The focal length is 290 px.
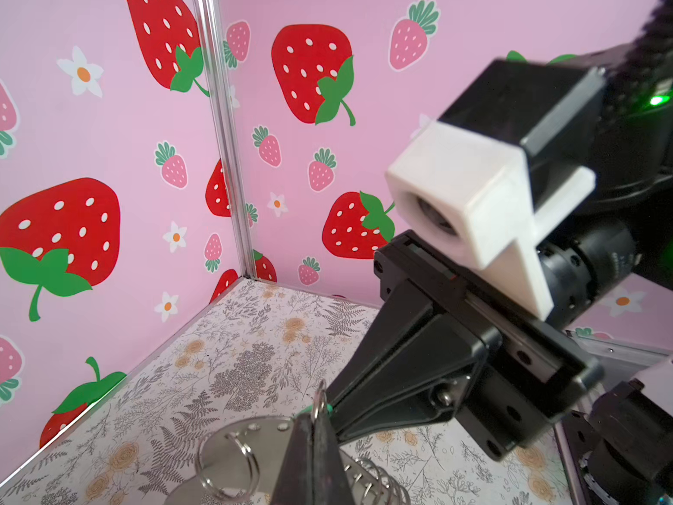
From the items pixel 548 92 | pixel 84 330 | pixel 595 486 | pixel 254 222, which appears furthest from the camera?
pixel 254 222

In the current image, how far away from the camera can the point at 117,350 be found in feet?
1.716

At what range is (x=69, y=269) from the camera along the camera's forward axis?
1.439 feet

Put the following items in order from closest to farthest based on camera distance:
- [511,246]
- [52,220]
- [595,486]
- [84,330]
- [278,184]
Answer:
[511,246] < [595,486] < [52,220] < [84,330] < [278,184]

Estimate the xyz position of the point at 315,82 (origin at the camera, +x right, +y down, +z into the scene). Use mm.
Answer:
(-47, -327, 607)

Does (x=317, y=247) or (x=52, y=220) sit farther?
(x=317, y=247)

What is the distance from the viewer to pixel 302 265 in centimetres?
81.6

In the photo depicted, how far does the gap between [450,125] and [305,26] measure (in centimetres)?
62.4

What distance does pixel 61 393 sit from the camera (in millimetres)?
441

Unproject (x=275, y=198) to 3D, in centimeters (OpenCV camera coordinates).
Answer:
(-16.5, -13.1, 75.8)

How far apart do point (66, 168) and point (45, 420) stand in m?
0.381

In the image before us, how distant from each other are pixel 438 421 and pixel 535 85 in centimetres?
14.0

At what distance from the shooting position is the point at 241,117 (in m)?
0.700

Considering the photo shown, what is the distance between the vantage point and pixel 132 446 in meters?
0.414

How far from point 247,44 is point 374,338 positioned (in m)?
0.705

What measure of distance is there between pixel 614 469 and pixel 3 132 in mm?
862

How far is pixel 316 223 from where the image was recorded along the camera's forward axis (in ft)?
2.438

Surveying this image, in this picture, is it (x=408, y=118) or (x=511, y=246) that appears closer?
(x=511, y=246)

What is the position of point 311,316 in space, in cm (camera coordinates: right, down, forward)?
(-6.2, 14.5, 68.3)

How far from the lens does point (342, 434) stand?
0.126 meters

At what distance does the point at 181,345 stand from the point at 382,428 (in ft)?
1.941

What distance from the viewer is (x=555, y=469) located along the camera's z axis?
16.24 inches

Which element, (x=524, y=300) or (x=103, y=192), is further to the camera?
(x=103, y=192)
